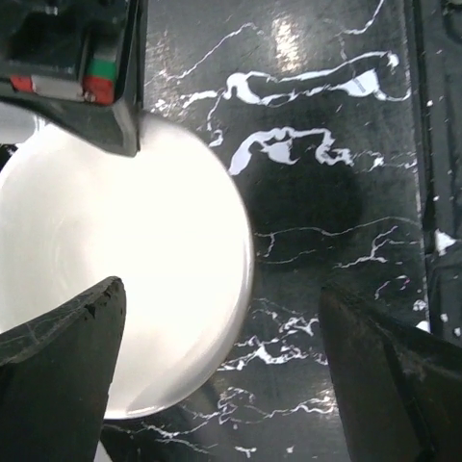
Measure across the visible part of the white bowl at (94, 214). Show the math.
True span ≈ 11.2 cm
Edges: (5, 168), (235, 339)
Span in pixels = √((235 − 5)² + (339 − 168)²) = 287 px
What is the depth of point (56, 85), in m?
0.077
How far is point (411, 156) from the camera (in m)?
0.239
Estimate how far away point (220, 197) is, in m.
0.152
